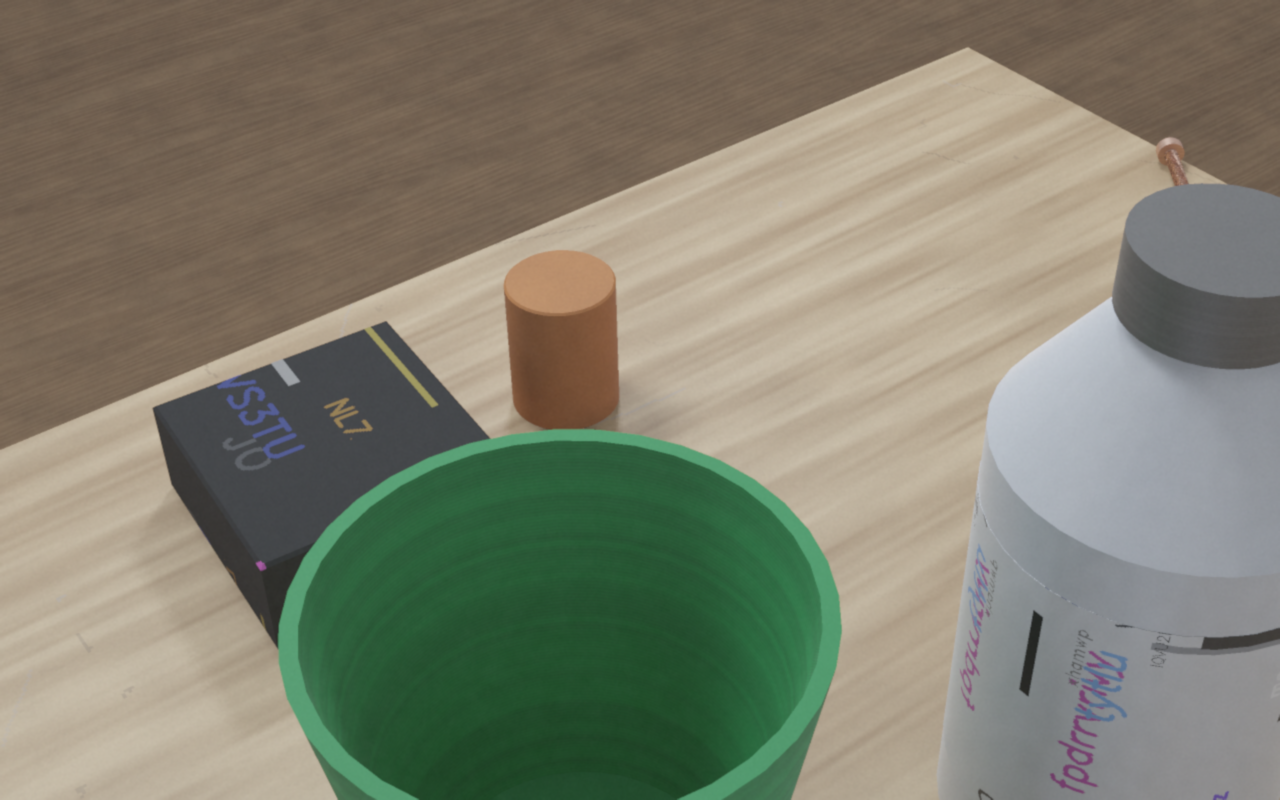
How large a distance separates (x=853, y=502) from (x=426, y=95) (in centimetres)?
207.4

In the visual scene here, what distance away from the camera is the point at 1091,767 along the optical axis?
11.56 inches

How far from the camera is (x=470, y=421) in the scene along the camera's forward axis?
39.3cm

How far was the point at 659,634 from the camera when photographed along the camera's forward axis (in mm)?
322

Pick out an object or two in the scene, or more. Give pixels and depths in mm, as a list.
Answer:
- bolt [1172, 159]: 510 mm
- cylinder [562, 339]: 411 mm

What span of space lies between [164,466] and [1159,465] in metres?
0.249

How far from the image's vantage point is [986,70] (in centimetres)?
56.3

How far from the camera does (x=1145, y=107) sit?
234.9cm

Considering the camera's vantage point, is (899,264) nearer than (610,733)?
No

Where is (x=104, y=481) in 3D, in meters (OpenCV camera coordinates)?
(-0.127, 0.019, 0.417)

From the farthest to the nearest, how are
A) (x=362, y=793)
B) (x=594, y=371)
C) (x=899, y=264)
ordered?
(x=899, y=264)
(x=594, y=371)
(x=362, y=793)

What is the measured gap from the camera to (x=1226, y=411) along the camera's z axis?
25.9 cm

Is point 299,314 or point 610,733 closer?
point 610,733

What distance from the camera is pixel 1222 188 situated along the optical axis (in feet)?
0.887

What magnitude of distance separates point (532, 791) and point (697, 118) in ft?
6.754

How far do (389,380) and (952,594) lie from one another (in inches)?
5.36

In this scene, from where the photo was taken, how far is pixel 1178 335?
0.841 ft

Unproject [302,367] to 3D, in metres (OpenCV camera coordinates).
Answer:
(-0.079, -0.008, 0.409)
